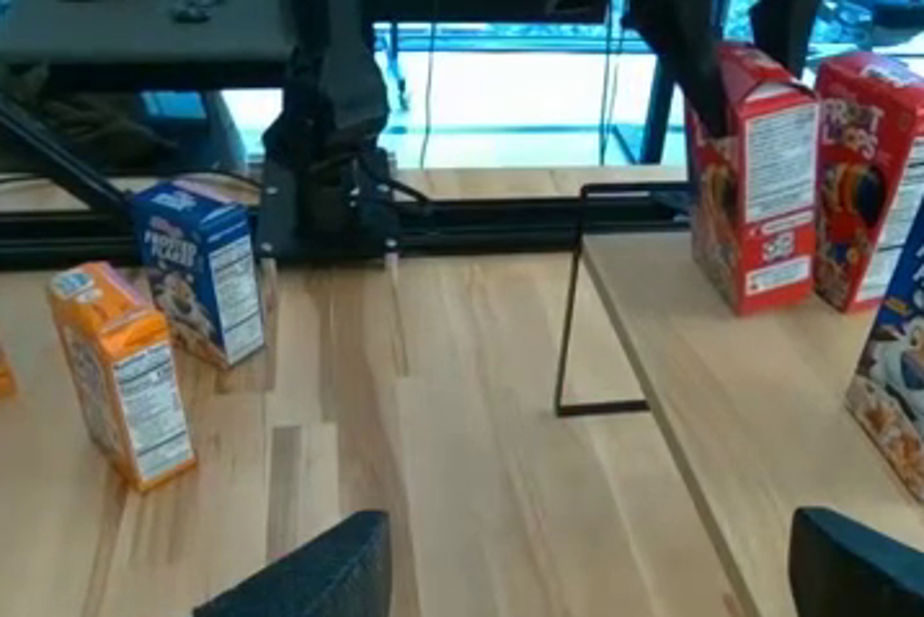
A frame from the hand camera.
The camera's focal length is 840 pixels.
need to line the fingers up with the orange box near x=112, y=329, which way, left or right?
Should be left.
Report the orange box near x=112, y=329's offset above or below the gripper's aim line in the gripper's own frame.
It's 7.2 cm down.
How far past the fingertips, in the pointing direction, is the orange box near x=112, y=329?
The orange box near x=112, y=329 is 35.1 cm ahead.
